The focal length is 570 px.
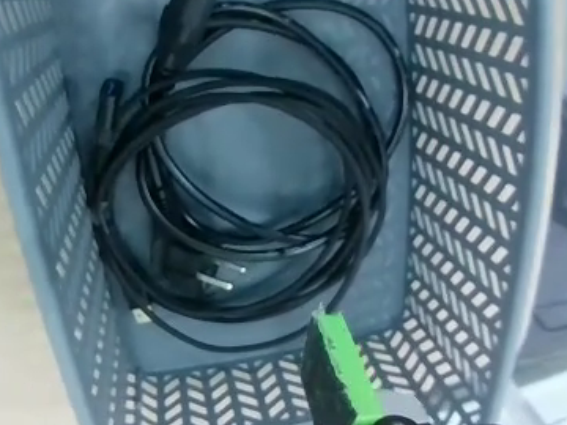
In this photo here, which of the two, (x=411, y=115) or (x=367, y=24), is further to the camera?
(x=411, y=115)

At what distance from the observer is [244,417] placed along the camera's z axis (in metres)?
0.350

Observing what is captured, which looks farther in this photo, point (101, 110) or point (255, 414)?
point (255, 414)

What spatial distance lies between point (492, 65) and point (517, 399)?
794 mm

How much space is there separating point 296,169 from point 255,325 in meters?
0.113

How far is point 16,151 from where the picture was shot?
0.613 feet

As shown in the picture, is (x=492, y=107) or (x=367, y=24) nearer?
(x=492, y=107)

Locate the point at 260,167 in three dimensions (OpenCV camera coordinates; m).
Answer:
(-0.013, -0.027, 0.341)

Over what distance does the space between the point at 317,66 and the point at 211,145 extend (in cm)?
7.6

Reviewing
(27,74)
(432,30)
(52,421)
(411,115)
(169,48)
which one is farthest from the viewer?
(52,421)

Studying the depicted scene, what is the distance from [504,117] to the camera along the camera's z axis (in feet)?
0.844

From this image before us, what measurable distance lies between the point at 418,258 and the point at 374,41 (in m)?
0.146

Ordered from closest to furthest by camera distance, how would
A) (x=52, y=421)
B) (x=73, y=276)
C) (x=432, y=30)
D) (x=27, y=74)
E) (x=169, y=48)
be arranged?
(x=27, y=74)
(x=73, y=276)
(x=169, y=48)
(x=432, y=30)
(x=52, y=421)

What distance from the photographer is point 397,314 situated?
0.411m

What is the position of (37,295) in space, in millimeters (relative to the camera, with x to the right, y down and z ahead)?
(-96, 34, 210)

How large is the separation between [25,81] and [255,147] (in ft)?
0.509

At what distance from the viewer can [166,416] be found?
1.145ft

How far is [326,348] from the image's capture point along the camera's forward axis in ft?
0.397

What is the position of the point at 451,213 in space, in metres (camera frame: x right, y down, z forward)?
(0.098, 0.001, 0.325)

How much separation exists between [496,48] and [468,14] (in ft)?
0.086

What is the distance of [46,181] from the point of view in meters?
0.224

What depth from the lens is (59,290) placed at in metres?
0.222

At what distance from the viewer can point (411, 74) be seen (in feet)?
1.101
